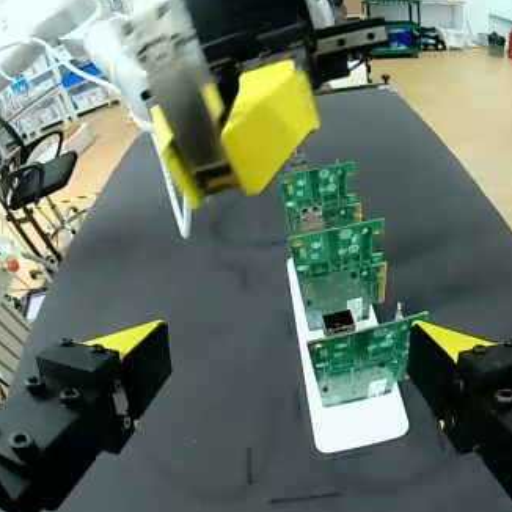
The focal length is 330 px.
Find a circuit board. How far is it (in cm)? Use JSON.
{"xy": [319, 201], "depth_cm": 28.8}
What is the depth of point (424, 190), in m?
0.459
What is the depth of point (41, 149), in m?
1.811
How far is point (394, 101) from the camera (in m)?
0.714
